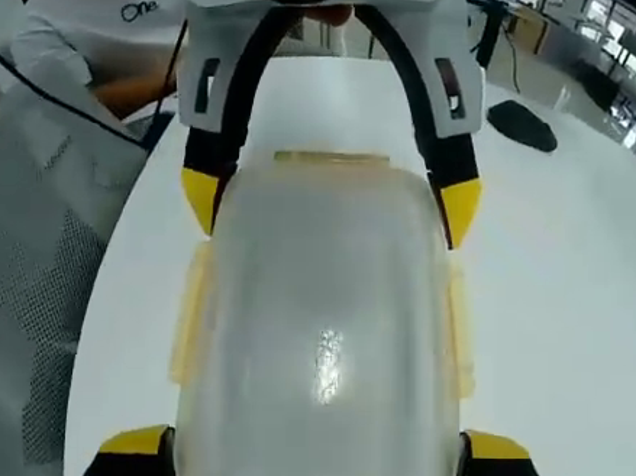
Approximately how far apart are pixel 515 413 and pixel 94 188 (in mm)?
399

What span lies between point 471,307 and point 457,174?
11.2 centimetres

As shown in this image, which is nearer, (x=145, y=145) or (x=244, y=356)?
(x=244, y=356)

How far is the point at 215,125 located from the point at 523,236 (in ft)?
0.837

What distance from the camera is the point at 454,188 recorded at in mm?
130

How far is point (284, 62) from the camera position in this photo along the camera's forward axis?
0.399 meters

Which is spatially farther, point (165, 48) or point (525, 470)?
point (165, 48)

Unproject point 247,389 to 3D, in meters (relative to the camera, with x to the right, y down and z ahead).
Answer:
(-0.026, 0.054, 0.098)

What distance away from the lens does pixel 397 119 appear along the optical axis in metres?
0.313

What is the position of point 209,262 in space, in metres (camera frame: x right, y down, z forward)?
(-0.047, 0.010, 0.126)

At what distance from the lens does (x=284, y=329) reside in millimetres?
108

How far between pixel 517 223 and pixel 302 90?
0.923 ft

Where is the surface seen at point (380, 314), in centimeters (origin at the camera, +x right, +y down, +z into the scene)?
(2.4, 2.9, 11.2)

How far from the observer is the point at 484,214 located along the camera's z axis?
24.0 cm

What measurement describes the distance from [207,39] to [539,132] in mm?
380

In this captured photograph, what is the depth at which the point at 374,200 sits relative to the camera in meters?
0.138

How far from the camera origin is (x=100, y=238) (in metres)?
0.237

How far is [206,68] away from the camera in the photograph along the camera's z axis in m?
0.114

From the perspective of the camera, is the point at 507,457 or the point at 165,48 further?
the point at 165,48

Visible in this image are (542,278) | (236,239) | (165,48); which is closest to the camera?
(236,239)

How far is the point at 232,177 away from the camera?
0.148 metres

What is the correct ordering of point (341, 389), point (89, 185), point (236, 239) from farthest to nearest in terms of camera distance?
point (89, 185) > point (236, 239) > point (341, 389)

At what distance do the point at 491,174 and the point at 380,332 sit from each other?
0.808ft
